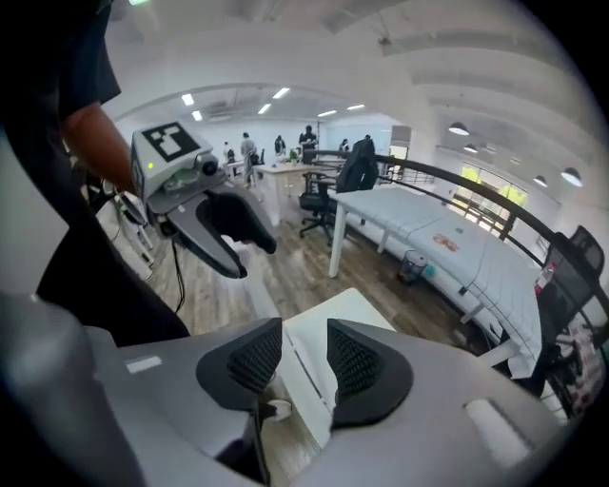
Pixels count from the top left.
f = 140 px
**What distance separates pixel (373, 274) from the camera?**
It's about 127.5 centimetres away.

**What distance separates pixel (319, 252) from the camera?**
It's about 152.3 centimetres away.

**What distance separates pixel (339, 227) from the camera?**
It's about 95.4 centimetres away.

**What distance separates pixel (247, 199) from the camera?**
It's about 16.0 centimetres away.

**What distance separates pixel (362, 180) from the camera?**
It's about 125.9 centimetres away.

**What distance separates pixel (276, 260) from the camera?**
It's about 142.2 centimetres away.

